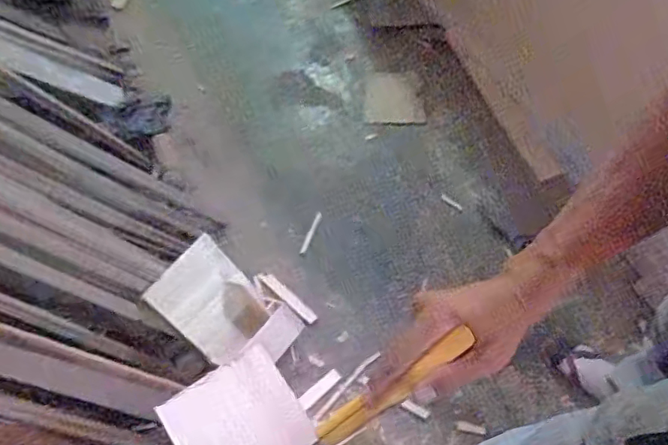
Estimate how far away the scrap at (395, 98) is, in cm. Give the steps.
Edges: (363, 105), (423, 105)
Actual size ≈ 18.0 cm
Size in the image = 423 − 363 = 60 px
Focal length ≈ 540 px
Depth = focal length × actual size / size in the image = 540 × 18.0 / 60 = 162.0 cm
